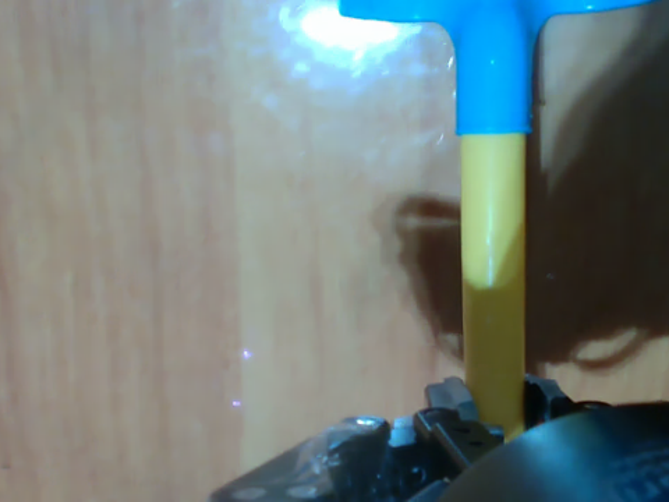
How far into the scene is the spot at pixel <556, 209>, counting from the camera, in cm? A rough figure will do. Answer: 23 centimeters.
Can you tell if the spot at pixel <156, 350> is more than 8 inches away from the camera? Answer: Yes.
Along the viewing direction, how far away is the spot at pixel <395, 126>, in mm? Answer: 234 millimeters.
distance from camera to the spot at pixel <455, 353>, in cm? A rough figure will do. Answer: 26 centimeters.
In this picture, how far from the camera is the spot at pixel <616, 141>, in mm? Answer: 223 millimeters.
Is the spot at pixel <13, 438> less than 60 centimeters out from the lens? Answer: Yes.
